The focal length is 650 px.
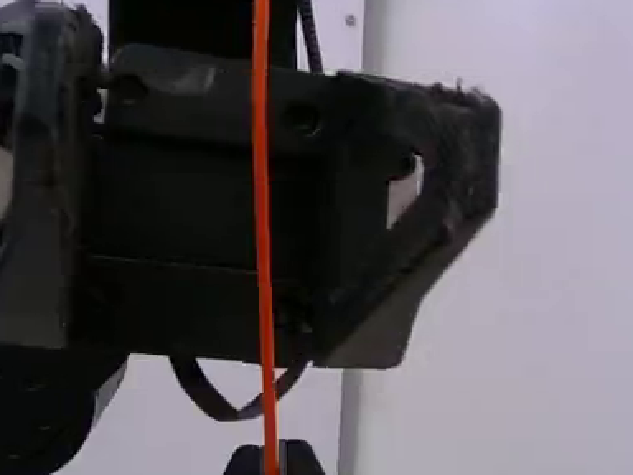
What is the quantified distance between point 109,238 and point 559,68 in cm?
59.4

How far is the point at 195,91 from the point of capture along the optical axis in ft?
0.474

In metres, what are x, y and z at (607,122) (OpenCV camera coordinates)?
(0.258, -0.102, 0.591)

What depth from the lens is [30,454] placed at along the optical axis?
20.8cm

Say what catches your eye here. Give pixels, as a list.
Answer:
- upright red cable tie [264,170]

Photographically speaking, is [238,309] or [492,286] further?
[492,286]

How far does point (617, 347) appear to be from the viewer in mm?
575

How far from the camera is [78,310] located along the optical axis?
0.138m

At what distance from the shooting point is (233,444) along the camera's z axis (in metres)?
0.887

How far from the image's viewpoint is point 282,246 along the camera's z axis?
159 millimetres

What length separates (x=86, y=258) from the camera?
0.139 m

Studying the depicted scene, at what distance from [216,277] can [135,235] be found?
2.1cm

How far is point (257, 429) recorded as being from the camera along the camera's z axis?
2.958ft

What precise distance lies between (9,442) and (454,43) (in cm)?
70.6

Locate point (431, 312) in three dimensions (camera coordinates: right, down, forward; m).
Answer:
(0.140, 0.093, 0.809)

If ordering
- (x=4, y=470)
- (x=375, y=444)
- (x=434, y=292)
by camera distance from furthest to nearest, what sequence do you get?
(x=375, y=444), (x=434, y=292), (x=4, y=470)

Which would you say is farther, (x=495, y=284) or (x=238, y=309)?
(x=495, y=284)

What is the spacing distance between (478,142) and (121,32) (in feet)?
0.359
